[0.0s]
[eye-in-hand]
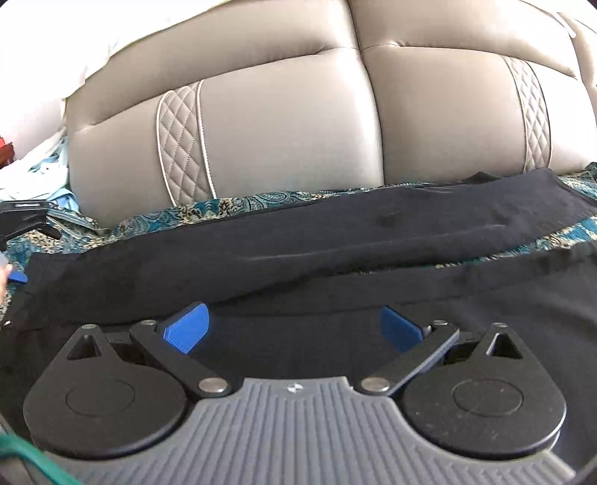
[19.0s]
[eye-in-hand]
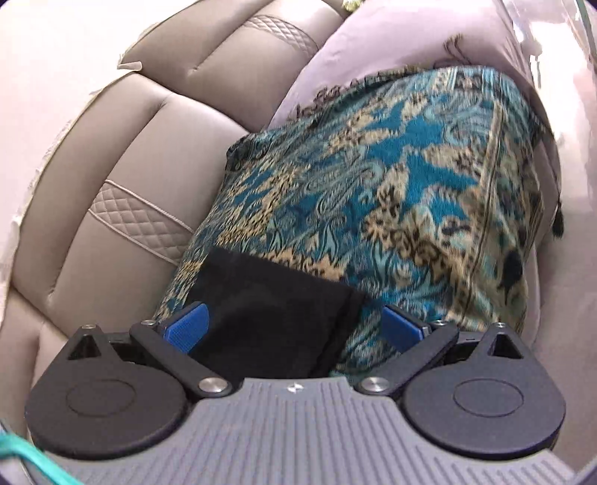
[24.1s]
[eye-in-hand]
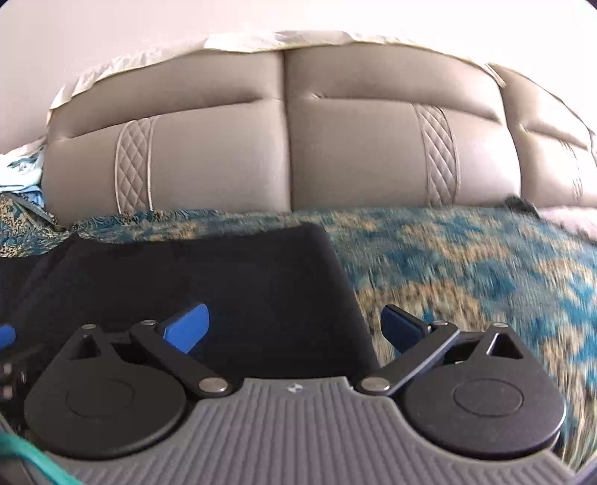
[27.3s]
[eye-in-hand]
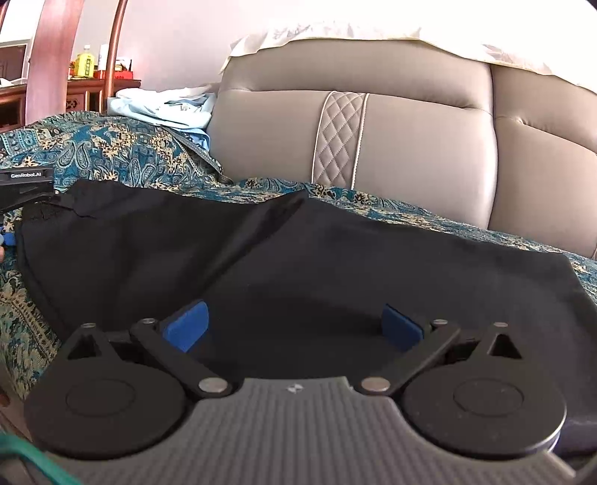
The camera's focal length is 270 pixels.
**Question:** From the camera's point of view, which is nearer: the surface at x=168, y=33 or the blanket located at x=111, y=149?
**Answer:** blanket located at x=111, y=149

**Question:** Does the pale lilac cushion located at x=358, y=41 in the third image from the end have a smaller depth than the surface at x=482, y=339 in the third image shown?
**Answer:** No.

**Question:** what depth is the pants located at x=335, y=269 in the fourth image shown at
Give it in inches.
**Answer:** 7.8

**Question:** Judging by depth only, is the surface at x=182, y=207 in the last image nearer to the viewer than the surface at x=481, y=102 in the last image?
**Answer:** Yes.

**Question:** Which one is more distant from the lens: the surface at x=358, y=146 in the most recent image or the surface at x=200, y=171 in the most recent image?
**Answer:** surface at x=200, y=171 in the most recent image

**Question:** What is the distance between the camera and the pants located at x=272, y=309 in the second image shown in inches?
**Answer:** 7.7

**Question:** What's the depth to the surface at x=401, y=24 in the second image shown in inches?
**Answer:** 14.2

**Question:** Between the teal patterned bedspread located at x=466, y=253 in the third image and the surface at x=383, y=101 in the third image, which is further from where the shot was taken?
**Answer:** surface at x=383, y=101 in the third image

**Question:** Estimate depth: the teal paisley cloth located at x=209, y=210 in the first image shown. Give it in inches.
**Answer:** 17.5

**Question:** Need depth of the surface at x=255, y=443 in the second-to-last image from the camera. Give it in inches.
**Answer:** 1.5

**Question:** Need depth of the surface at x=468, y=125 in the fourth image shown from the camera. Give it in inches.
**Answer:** 17.5

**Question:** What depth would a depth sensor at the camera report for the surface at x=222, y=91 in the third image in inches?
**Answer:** 21.3

